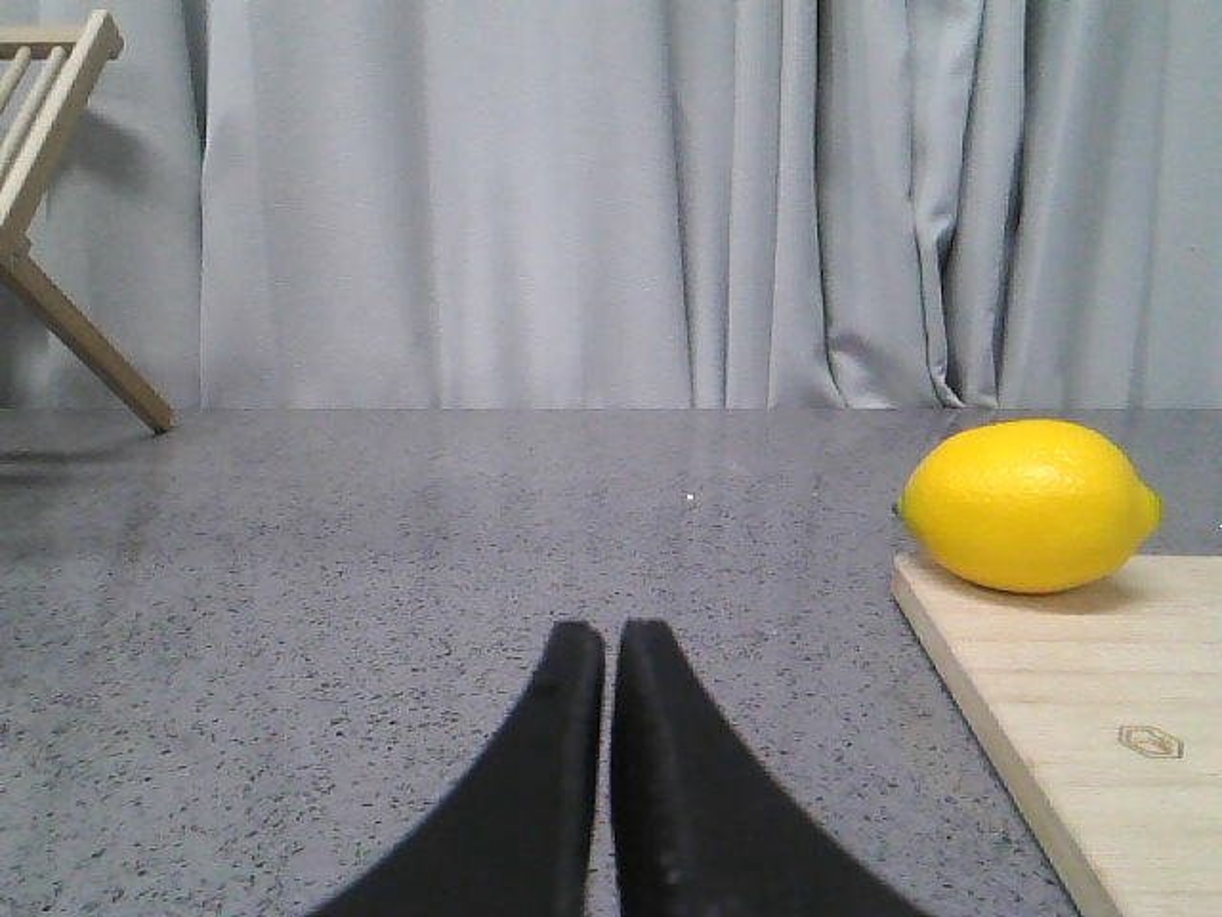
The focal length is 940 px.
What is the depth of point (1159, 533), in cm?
47.7
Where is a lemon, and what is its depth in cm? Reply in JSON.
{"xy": [1033, 505], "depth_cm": 33.6}
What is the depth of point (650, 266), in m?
0.695
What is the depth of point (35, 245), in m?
0.676
